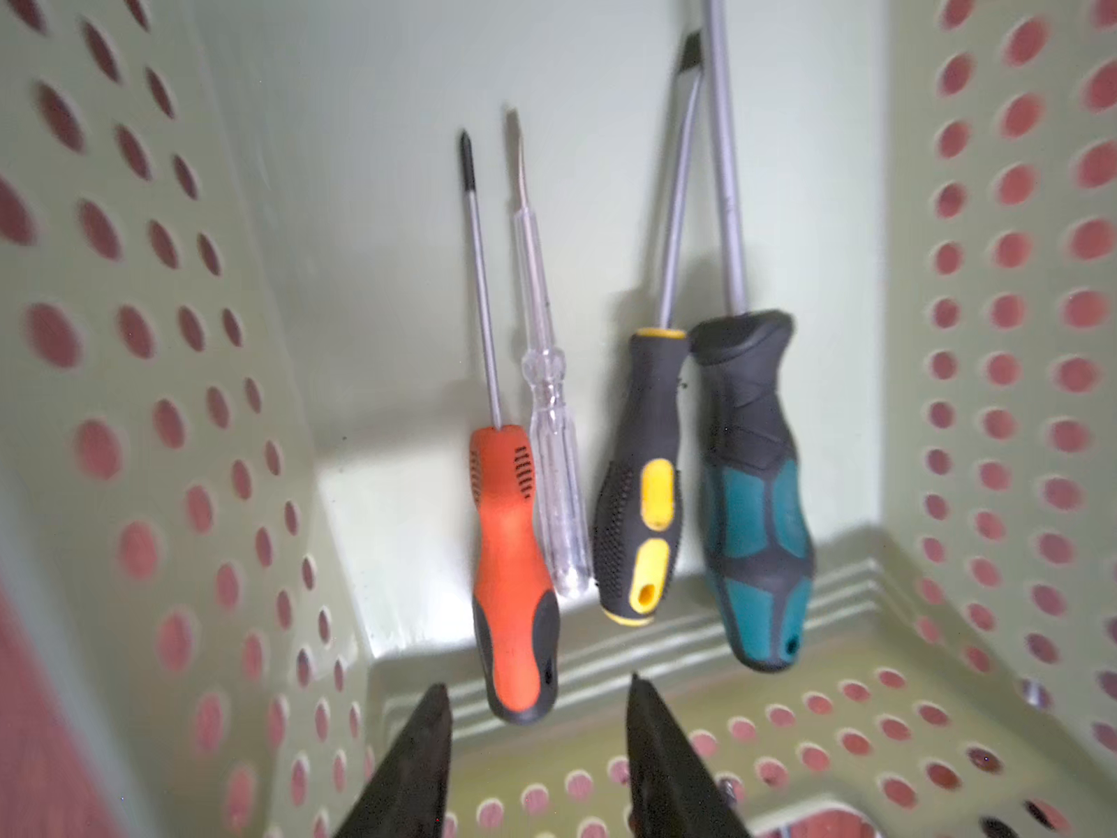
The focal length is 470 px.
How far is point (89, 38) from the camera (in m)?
0.081
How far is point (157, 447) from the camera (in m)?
0.080
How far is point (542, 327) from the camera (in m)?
0.141
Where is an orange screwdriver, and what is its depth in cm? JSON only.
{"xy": [514, 586], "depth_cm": 13.6}
